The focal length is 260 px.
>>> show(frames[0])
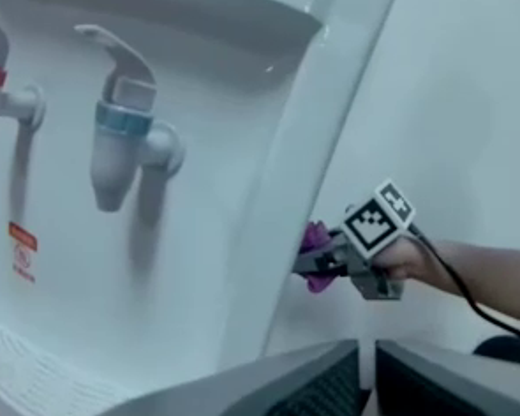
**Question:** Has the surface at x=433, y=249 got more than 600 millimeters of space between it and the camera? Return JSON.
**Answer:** {"answer": false}

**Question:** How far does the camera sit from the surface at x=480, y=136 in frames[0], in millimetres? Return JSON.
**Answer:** {"answer_mm": 428}

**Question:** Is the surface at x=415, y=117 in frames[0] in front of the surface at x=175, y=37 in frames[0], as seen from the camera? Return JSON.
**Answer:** {"answer": false}

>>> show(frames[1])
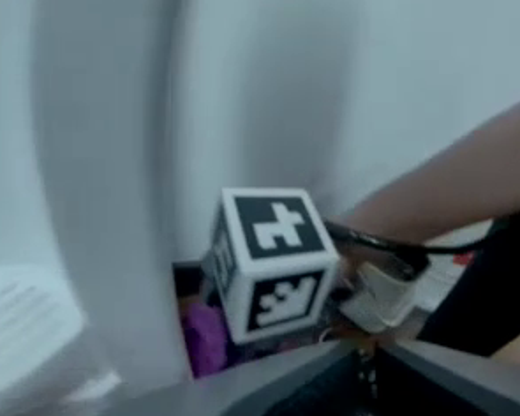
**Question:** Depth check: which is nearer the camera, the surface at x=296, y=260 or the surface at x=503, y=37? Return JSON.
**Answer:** {"answer": "surface at x=296, y=260"}

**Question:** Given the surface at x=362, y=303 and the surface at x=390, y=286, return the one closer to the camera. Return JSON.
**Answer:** {"answer": "surface at x=390, y=286"}

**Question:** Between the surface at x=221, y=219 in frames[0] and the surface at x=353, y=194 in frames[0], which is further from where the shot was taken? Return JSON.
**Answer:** {"answer": "surface at x=353, y=194 in frames[0]"}

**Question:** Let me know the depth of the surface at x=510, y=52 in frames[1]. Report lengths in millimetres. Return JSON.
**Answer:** {"answer_mm": 486}

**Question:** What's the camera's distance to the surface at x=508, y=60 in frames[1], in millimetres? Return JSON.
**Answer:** {"answer_mm": 502}

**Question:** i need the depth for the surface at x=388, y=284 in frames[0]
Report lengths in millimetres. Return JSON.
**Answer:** {"answer_mm": 323}

